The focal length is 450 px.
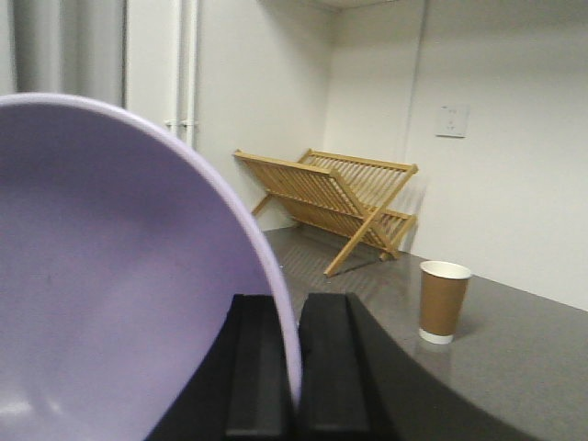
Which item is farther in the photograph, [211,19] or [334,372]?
[211,19]

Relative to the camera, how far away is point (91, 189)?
151 millimetres

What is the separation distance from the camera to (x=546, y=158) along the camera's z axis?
3.563 ft

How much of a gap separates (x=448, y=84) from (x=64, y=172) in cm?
126.0

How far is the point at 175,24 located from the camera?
3.891 feet

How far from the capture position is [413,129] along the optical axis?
52.91 inches

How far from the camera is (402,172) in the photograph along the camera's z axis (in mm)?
1285

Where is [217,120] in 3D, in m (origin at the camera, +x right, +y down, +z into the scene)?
(-0.225, -0.250, 1.333)

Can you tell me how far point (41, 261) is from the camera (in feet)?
0.523

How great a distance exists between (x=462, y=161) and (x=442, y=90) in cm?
20.7

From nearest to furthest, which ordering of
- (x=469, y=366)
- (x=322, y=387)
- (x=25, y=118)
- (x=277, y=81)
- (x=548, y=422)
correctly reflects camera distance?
(x=322, y=387) → (x=25, y=118) → (x=548, y=422) → (x=469, y=366) → (x=277, y=81)

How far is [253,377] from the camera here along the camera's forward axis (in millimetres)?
84

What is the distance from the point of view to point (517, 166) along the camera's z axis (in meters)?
1.134

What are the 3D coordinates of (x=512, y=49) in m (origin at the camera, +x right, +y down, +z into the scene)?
(0.533, -0.385, 1.126)

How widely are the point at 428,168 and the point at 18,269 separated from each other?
1.263 metres

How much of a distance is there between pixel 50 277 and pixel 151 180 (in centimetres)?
5.6

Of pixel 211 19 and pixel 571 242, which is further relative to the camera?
pixel 211 19

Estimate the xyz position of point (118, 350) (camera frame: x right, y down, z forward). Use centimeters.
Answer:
(-6.3, 5.2, 16.6)

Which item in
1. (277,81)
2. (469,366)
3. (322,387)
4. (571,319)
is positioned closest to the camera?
(322,387)

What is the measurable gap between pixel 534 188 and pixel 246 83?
0.835 metres

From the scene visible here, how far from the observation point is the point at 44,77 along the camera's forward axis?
3.480ft

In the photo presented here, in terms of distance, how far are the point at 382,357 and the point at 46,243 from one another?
12.6 cm

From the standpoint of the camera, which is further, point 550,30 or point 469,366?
point 550,30
